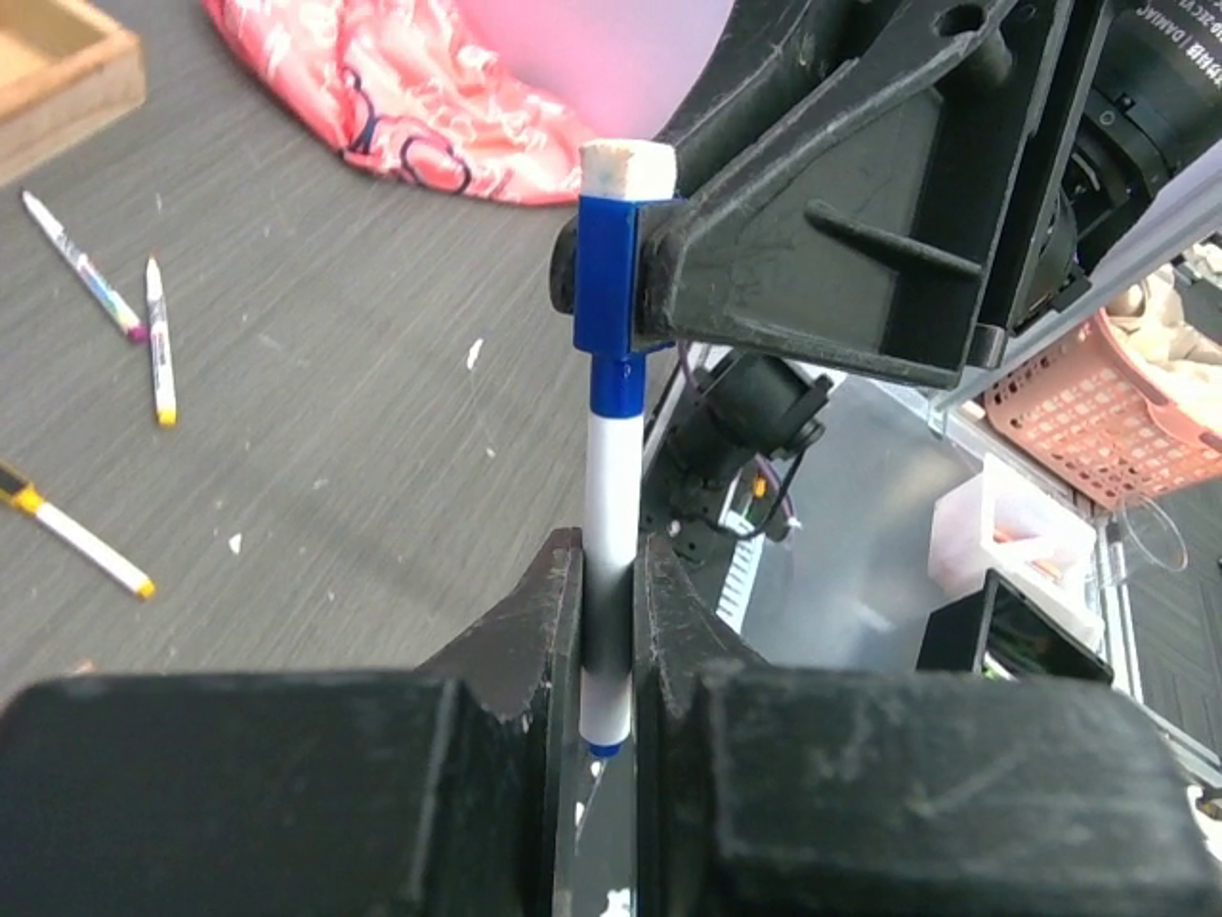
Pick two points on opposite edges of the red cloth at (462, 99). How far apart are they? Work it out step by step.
Actual span: about 33.6 cm
Edges: (226, 41), (591, 132)
Span in the image = sqrt((591 - 226)^2 + (132 - 41)^2) = 376 px
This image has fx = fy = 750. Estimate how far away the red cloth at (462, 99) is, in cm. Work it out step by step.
Depth = focal length * actual span / span in the image = 750 * 33.6 / 376 = 67.0 cm
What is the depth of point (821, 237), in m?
0.125
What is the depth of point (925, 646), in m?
0.653
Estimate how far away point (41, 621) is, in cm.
37.7
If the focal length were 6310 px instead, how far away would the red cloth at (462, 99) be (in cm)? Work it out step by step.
Depth = focal length * actual span / span in the image = 6310 * 33.6 / 376 = 563.9 cm
